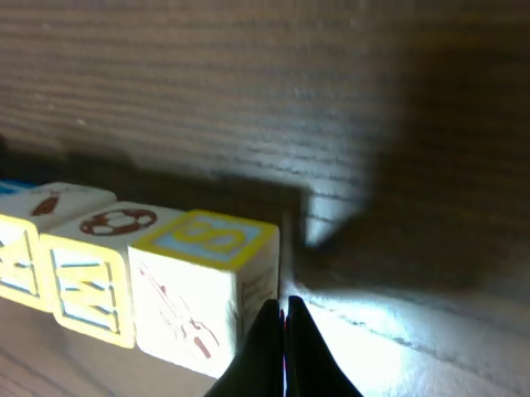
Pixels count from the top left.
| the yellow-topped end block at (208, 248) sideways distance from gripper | left: 1.6 cm |
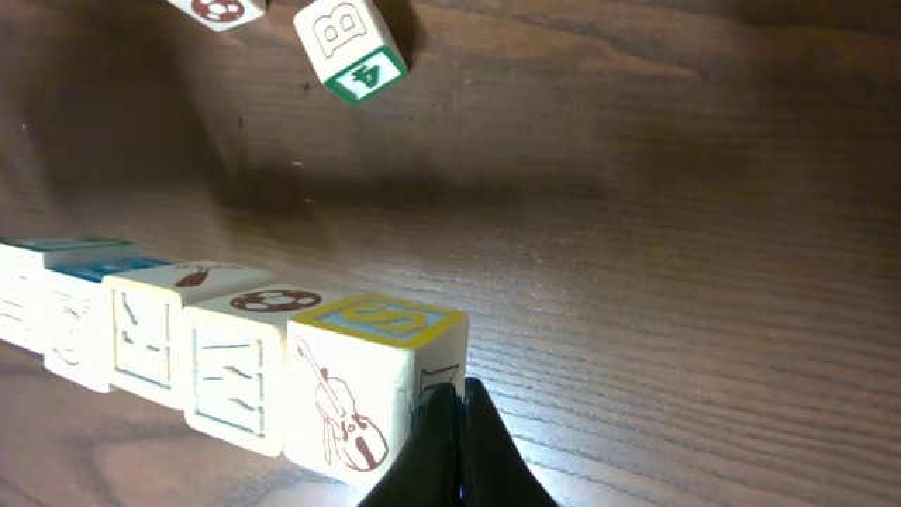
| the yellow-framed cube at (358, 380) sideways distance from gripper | left: 1.6 cm |
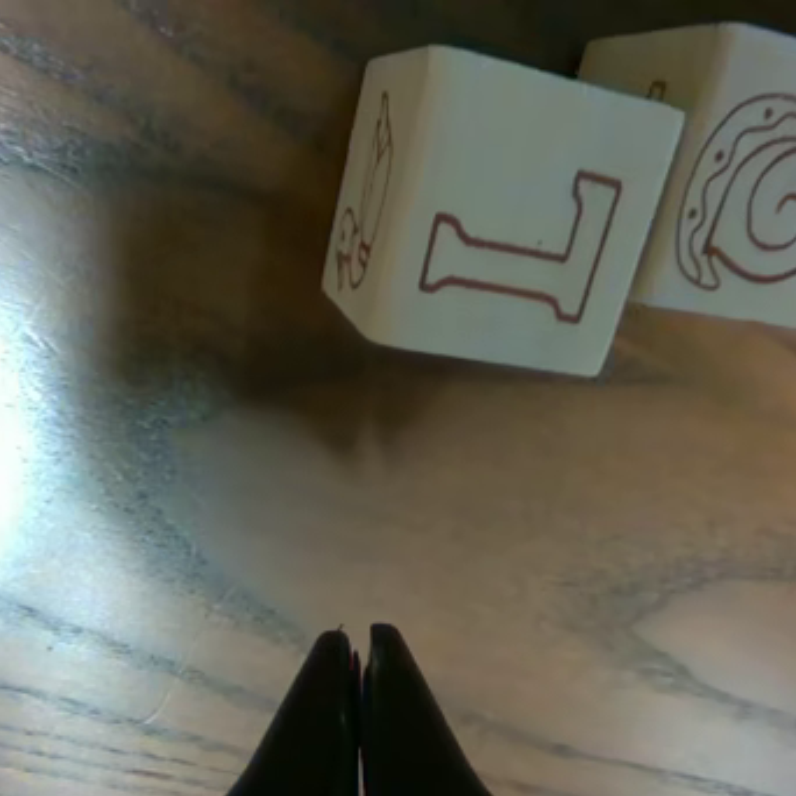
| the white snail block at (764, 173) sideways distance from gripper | right: 4.7 cm |
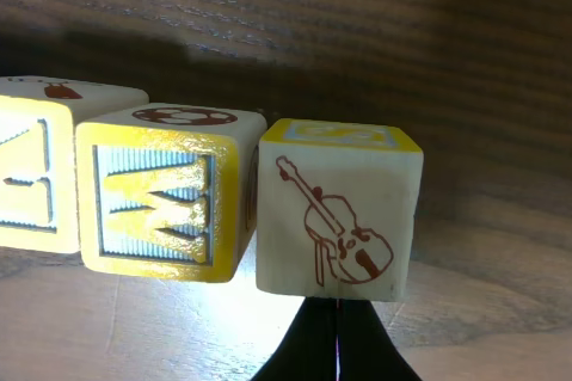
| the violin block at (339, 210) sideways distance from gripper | right: 0.2 cm |
